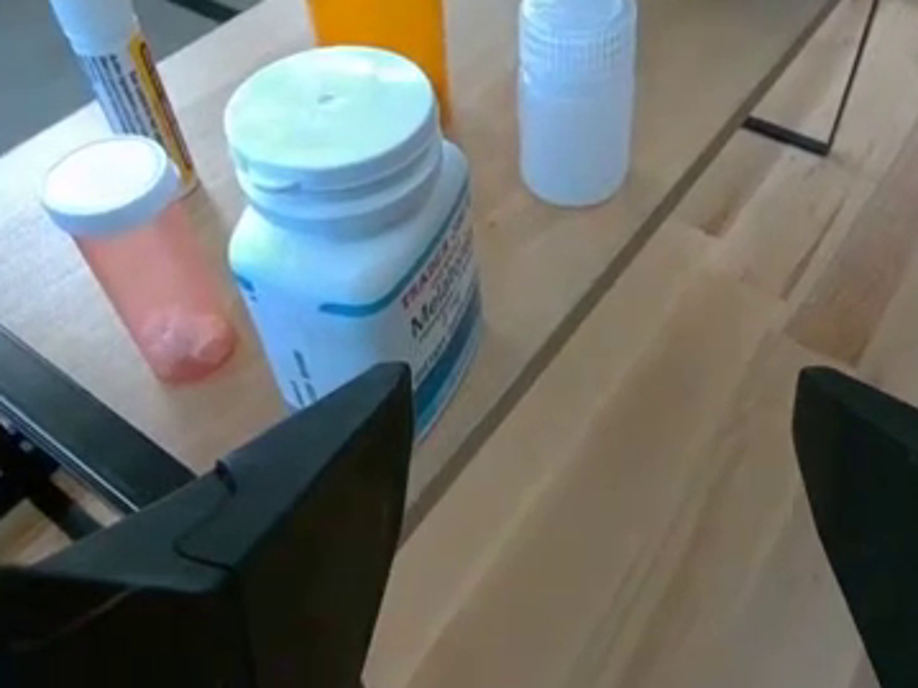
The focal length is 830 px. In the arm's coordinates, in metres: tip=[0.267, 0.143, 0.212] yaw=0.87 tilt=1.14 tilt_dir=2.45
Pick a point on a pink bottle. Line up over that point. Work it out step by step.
Pink bottle: at (141, 257)
Where the gripper would land: below the picture
Offset right in the picture ≈ -0.100 m
Offset up in the picture ≈ 0.065 m
Picture right, in the arm's axes = (cos(yaw), sin(yaw)) = (cos(0.87), sin(0.87)) = (0.645, 0.764)
Picture up, in the arm's axes = (-sin(yaw), cos(yaw)) = (-0.764, 0.645)
Move = offset right × picture right + offset up × picture up = -0.100 × (0.645, 0.764) + 0.065 × (-0.764, 0.645) = (-0.114, -0.034) m
Goal = tip + move = (0.267, 0.143) + (-0.114, -0.034) = (0.153, 0.109) m
Distance to move = √((-0.114)² + (-0.034)²) = 0.119 m
Lined up already (within 0.02 m)? 0.119 ≥ 0.02, so no
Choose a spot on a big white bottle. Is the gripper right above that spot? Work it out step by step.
Big white bottle: at (349, 216)
Where the gripper would land: below the picture
Offset right in the picture ≈ -0.046 m
Offset up in the picture ≈ 0.046 m
Picture right, in the arm's axes = (cos(yaw), sin(yaw)) = (cos(0.87), sin(0.87)) = (0.645, 0.764)
Picture up, in the arm's axes = (-sin(yaw), cos(yaw)) = (-0.764, 0.645)
Move = offset right × picture right + offset up × picture up = -0.046 × (0.645, 0.764) + 0.046 × (-0.764, 0.645) = (-0.065, -0.005) m
Goal = tip + move = (0.267, 0.143) + (-0.065, -0.005) = (0.202, 0.138) m
Distance to move = √((-0.065)² + (-0.005)²) = 0.065 m
Lined up (within 0.02 m)? 0.065 ≥ 0.02, so no
